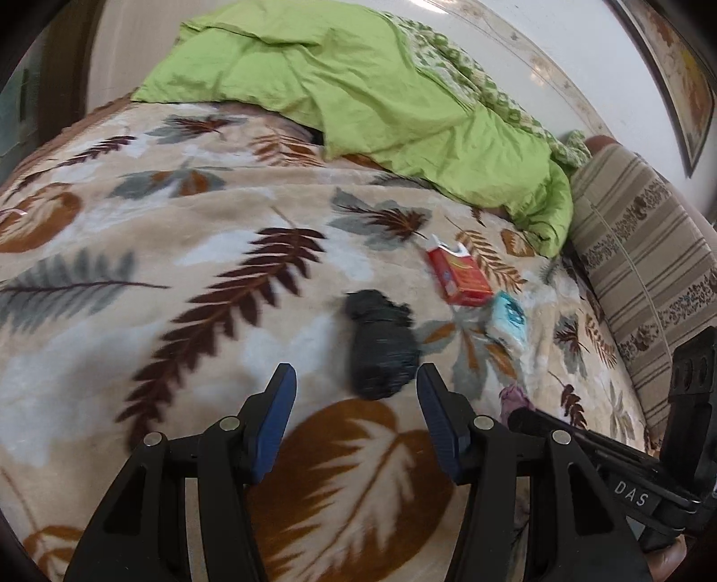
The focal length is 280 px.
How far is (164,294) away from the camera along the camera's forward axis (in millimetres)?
152

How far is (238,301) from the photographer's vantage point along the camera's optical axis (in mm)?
175

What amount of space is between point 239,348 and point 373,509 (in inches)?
4.87

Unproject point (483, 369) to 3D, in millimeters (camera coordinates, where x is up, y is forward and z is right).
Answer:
(-66, 233, 118)

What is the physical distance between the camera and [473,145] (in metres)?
0.496

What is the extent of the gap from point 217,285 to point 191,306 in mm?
26

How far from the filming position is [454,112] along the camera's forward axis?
1.460 ft

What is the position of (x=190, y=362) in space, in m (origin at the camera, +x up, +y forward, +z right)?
(-0.037, 0.135, -0.096)

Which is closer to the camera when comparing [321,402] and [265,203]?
[321,402]

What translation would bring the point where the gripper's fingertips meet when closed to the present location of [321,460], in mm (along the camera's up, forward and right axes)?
(-53, 0, -19)

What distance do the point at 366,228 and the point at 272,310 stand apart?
0.159 m

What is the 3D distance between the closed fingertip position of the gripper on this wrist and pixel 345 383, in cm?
4.5

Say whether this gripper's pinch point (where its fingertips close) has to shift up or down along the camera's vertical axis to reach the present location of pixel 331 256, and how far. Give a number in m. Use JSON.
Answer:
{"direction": "up", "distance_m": 0.073}

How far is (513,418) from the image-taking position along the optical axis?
139 millimetres

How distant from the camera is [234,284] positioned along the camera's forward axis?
0.600 feet

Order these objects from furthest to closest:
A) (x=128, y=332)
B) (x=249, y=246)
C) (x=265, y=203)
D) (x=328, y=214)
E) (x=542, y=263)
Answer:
(x=542, y=263), (x=328, y=214), (x=265, y=203), (x=249, y=246), (x=128, y=332)

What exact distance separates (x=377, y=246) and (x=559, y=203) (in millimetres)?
595

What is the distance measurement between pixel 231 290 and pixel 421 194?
379mm

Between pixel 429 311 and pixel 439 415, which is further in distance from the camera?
pixel 429 311

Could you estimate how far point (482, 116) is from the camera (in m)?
0.499

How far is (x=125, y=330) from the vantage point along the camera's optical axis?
0.406 ft

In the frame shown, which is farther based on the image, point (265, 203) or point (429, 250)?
point (429, 250)

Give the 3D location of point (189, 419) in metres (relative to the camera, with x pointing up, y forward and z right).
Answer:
(-0.064, 0.115, -0.088)

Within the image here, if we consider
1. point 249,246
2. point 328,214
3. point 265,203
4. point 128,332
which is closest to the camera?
point 128,332

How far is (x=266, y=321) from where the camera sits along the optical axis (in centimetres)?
17.6

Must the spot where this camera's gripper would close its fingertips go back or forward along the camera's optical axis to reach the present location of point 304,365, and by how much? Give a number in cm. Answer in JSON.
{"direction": "forward", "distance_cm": 3.7}

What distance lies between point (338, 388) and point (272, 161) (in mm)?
310
